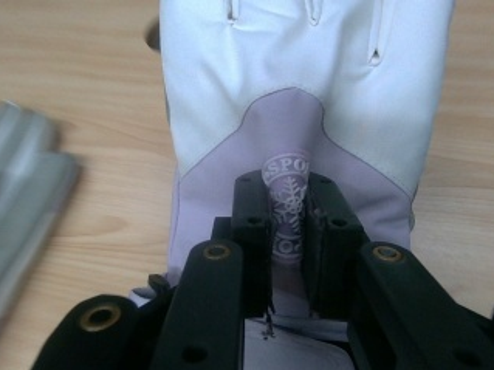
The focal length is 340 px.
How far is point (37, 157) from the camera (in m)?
0.213
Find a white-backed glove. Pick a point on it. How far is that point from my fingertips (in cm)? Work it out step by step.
Where the fingertips would meet: pixel (275, 205), depth ≈ 11.2 cm
White-backed glove: pixel (302, 78), depth ≈ 11.2 cm
Forward = object depth − fingertip depth = 11.2 − 11.2 = 0.0 cm
Right of the fingertips ≈ 0.9 cm
Down from the fingertips ≈ -4.2 cm
Total distance = √(forward² + right² + down²) = √(0.0² + 0.9² + (-4.2)²) = 4.3 cm
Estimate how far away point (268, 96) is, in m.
0.108
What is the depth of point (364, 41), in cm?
12.1
